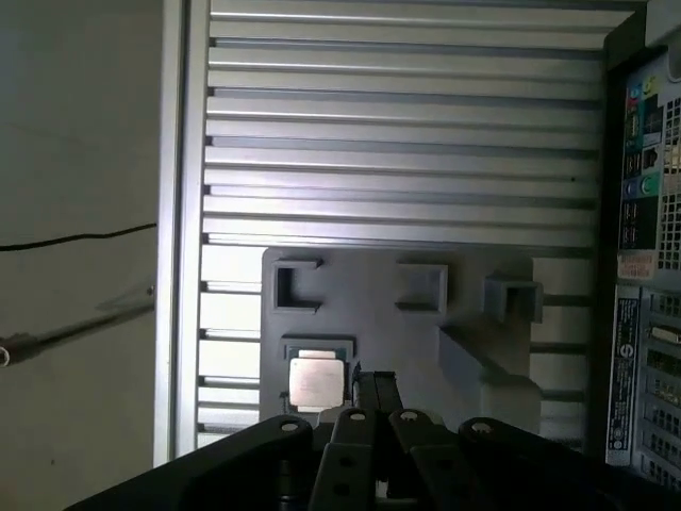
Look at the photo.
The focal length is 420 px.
Prompt: What distance separates the spot at pixel (402, 131) from the camera, in cm?
Response: 33.9

Prompt: So is the cpu at pixel (316, 382) further from the camera than 10 cm, would you say?
Response: yes

Prompt: which one closer to camera, the spot at pixel (568, 93) or the spot at pixel (22, 78)?
Response: spot at pixel (568, 93)

Prompt: Distance of the spot at pixel (343, 430) from the lens, in cm?
Response: 10.7

Prompt: How far back from the lens is the spot at pixel (21, 392), in cm?
Response: 120.8

Prompt: please estimate depth for the spot at pixel (415, 332)
[cm]
Response: 33.8

Prompt: Is it more than 20 cm from the camera to the spot at pixel (314, 300)?
Response: yes

Prompt: Calculate the distance from the spot at pixel (415, 332) to the cpu at pixel (316, 382). [cm]
Response: 8.8

